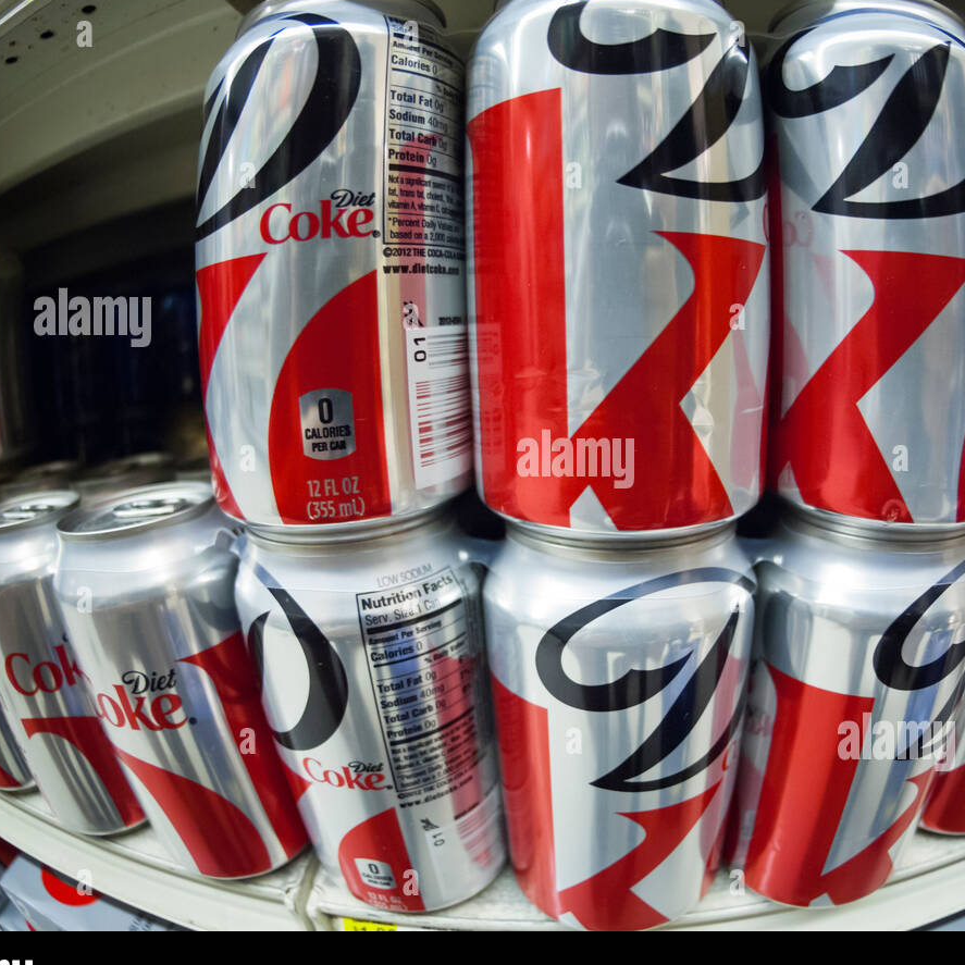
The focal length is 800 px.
Can you estimate how wide the nutrition facts label at (423, 683) actually is?
(A) 4.6 centimetres
(B) 8.3 centimetres
(C) 1.5 centimetres
(D) 2.6 centimetres
Answer:
(D) 2.6 centimetres
The length of the nutrition facts label at (423, 683) is what?
(A) 8.3 centimetres
(B) 5.6 centimetres
Answer:
(B) 5.6 centimetres
the depth at the barcode at (438, 403)?
(A) 19.7 centimetres
(B) 10.2 centimetres
Answer:
(A) 19.7 centimetres
